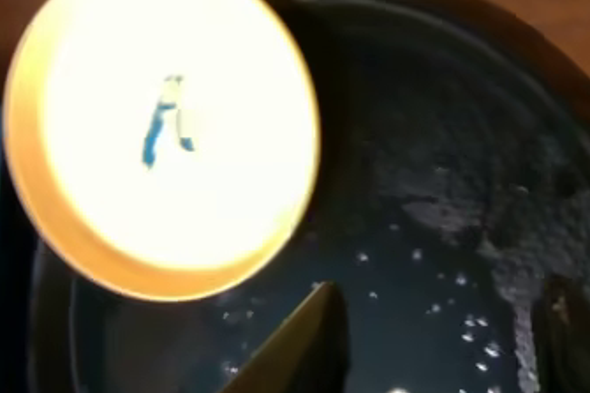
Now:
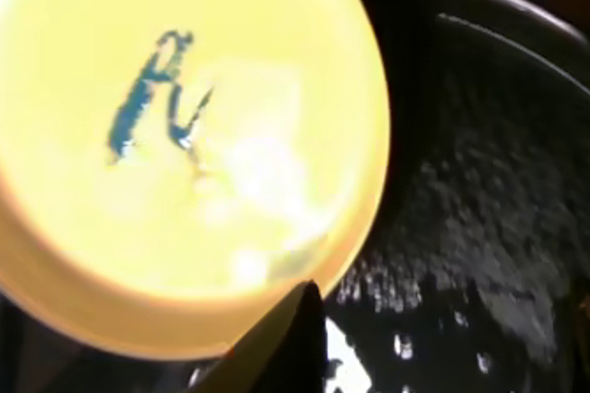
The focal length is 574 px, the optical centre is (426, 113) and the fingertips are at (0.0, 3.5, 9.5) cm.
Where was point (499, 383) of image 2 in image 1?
[429, 265]
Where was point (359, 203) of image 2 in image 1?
[307, 169]
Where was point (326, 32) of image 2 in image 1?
[264, 51]
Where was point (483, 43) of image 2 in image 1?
[373, 39]
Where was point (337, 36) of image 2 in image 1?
[271, 51]
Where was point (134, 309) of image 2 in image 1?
[178, 278]
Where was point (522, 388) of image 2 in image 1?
[445, 267]
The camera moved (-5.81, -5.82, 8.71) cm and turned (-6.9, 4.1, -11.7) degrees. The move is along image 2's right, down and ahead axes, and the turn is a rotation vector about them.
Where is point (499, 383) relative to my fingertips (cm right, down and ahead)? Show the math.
Match in image 1: (429, 265)
Lens distortion: small
With the camera's turn undone = (429, 265) rotated by (6.9, -4.1, 11.7) degrees = (365, 187)
Shift in y = 187 - 383 = -196 px
Pixels from centre = 187 - 113 = 74 px
Depth = (focal length × move down - pixels from centre × move ahead) / shift = (574 × (-5.82) - 74 × 8.71) / (-196) = (-3340.68 - 644.54) / (-196) = -3985.22 / (-196) = 20.3 cm
Right of the camera = (x - centre x) × depth / focal length = (499 - 426) × 20.3 / 574 = 2.6 cm
Down from the camera = (y - centre y) × depth / focal length = (383 - 113) × 20.3 / 574 = 9.5 cm
Offset = (right, down, depth) - fingertips = (2.6, 9.5, 20.3) - (0.0, 3.5, 9.5) = (2.6, 6.0, 10.8) cm
Would the fingertips close on that exact spot? no
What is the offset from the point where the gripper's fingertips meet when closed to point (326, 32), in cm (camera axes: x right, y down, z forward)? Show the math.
Match in image 1: (264, 51)
Lens distortion: small
With the camera's turn undone = (264, 51) rotated by (6.9, -4.1, 11.7) degrees = (238, -60)
Shift in y = -60 - 32 = -92 px
Pixels from centre = -60 - 113 = -173 px
Depth = (focal length × move down - pixels from centre × move ahead) / shift = (574 × (-5.82) - (-173) × 8.71) / (-92) = (-3340.68 - (-1506.83)) / (-92) = -1833.85 / (-92) = 19.9 cm
Right of the camera = (x - centre x) × depth / focal length = (326 - 426) × 19.9 / 574 = -3.5 cm
Down from the camera = (y - centre y) × depth / focal length = (32 - 113) × 19.9 / 574 = -2.8 cm
Offset = (right, down, depth) - fingertips = (-3.5, -2.8, 19.9) - (0.0, 3.5, 9.5) = (-3.5, -6.3, 10.4) cm
Would the fingertips close on that exact spot? no
